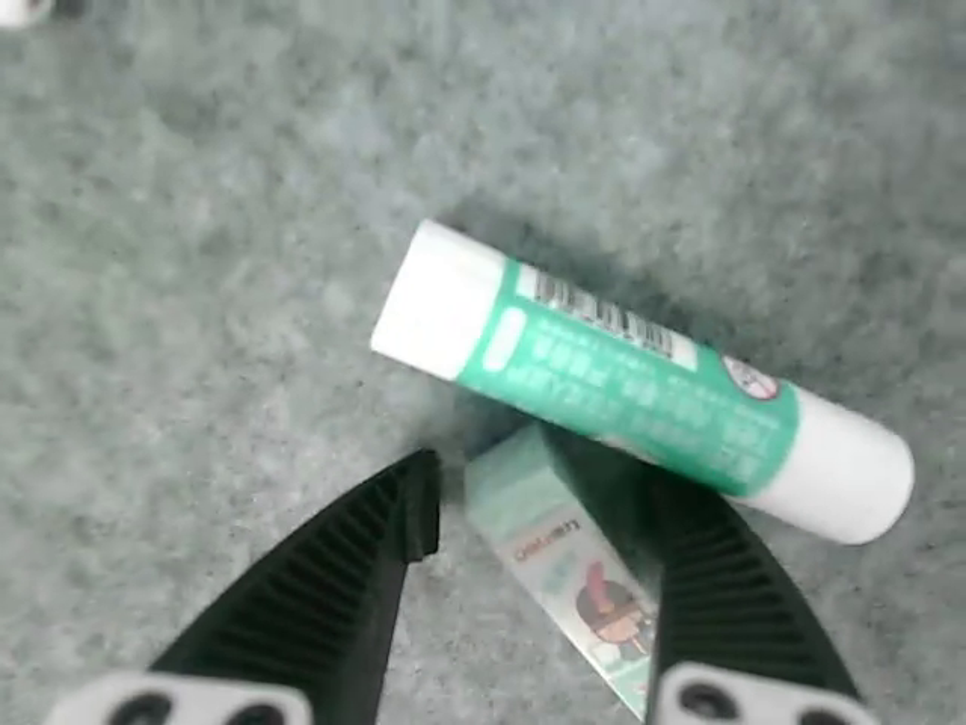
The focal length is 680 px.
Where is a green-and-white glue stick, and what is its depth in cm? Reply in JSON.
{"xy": [642, 379], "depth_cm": 10.0}
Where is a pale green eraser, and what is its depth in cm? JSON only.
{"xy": [562, 571], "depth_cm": 11.5}
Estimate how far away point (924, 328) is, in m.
0.12
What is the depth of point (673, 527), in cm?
10.7
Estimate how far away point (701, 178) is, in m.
0.11
